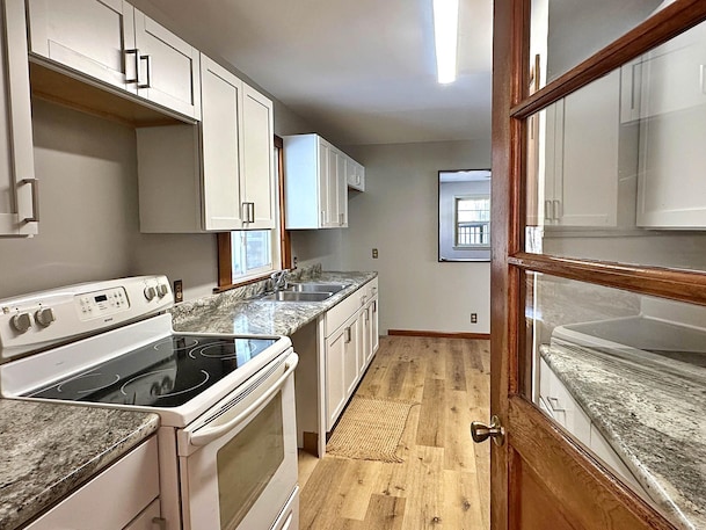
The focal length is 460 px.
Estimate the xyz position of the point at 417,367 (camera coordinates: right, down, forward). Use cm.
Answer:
(62, 97, 434)

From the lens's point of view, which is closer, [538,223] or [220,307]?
[538,223]

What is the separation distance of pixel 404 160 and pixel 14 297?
4545mm

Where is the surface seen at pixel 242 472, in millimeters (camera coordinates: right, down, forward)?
(-342, 645, 1423)

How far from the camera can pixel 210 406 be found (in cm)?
123

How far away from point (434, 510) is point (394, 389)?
160 centimetres

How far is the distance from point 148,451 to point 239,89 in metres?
1.81

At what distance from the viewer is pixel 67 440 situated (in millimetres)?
999

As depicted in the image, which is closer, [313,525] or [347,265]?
[313,525]

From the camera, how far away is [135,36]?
155 cm

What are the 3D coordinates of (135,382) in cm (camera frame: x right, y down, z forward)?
(-66, 36, 139)

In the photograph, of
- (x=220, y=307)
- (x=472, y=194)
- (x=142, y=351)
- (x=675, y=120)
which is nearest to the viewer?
(x=675, y=120)

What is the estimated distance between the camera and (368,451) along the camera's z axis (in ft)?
8.96

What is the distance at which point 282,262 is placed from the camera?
12.5 feet

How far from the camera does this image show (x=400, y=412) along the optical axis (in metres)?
3.29

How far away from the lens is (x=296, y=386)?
2.70m

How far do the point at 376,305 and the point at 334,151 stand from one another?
1566 mm

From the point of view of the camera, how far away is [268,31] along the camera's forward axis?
7.96ft

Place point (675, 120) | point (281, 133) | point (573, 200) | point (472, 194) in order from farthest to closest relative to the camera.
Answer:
point (472, 194) → point (281, 133) → point (573, 200) → point (675, 120)

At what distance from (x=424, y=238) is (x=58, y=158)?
422cm

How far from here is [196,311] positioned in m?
2.45

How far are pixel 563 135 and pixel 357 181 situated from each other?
14.2ft

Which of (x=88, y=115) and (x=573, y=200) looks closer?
(x=573, y=200)
